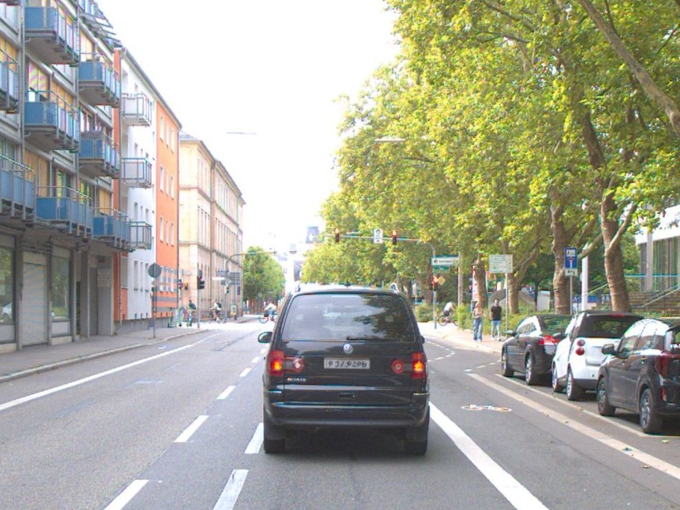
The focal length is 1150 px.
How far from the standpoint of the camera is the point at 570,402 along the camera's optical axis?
1966 cm

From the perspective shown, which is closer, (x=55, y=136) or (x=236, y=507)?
(x=236, y=507)

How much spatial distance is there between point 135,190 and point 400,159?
50.7 ft

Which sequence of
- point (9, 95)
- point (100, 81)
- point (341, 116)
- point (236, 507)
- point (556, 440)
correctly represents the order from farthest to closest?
point (341, 116) → point (100, 81) → point (9, 95) → point (556, 440) → point (236, 507)

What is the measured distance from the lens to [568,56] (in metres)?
30.7

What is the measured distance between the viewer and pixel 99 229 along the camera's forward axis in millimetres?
43461

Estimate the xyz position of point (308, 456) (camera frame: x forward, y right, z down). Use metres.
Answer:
(11.95, -0.33, 2.00)

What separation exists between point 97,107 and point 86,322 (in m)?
8.48

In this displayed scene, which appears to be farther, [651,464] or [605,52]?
[605,52]

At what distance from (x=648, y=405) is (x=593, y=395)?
6120 mm

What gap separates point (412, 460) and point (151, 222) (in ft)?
169

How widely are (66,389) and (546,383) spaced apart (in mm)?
9911

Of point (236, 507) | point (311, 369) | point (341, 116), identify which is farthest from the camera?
point (341, 116)

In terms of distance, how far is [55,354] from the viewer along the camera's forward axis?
34.6m

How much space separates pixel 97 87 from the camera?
43.7m

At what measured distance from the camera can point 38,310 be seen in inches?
1488

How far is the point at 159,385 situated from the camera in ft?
73.7

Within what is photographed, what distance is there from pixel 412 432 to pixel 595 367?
904cm

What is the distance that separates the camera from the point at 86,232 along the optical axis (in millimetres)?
38165

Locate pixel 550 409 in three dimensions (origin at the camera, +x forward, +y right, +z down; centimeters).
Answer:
(1831, 334, 234)

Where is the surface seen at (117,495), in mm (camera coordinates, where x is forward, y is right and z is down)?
(9434, -1831, 1882)

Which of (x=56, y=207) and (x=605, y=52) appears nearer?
(x=605, y=52)

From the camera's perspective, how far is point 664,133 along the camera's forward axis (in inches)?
1245
